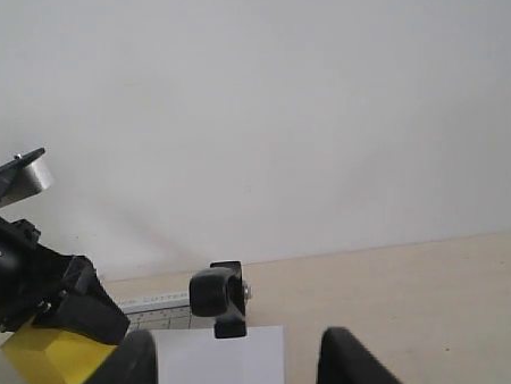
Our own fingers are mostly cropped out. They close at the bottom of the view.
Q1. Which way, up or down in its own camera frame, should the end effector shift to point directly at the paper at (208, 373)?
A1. It's down.

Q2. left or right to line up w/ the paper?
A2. My answer: left.

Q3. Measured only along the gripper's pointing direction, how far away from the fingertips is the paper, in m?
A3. Roughly 0.282 metres.

